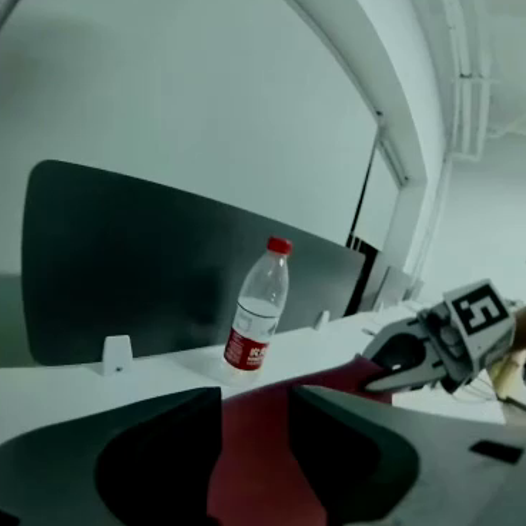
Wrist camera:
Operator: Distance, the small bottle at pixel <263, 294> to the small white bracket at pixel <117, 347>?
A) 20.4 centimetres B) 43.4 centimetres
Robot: A
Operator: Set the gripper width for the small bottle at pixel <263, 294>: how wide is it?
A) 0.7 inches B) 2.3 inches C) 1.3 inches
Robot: B
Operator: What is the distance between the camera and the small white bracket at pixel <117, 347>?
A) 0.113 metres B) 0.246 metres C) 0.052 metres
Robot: B
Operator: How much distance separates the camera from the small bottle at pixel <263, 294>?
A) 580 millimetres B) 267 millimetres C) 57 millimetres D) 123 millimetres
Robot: B
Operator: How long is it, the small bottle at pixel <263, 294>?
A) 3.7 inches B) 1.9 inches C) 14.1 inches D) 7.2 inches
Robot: D
